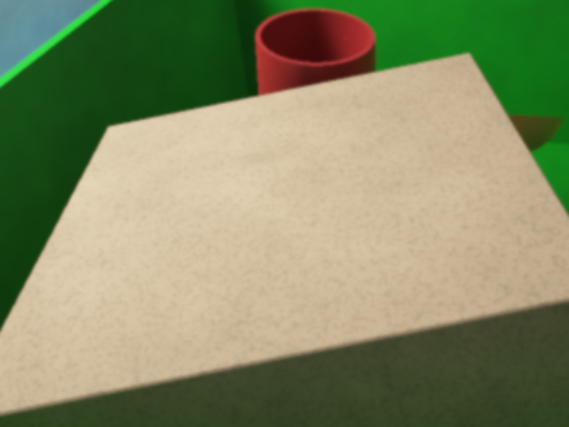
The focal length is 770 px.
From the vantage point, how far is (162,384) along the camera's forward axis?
26.6 centimetres

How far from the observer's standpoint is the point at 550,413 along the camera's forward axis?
0.27 m

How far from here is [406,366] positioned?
10.31 inches

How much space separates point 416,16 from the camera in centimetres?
72.4

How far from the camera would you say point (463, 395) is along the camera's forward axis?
268 mm

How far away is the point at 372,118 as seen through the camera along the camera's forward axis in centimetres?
41.1

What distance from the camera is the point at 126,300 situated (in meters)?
0.32

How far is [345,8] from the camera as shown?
74.2 cm
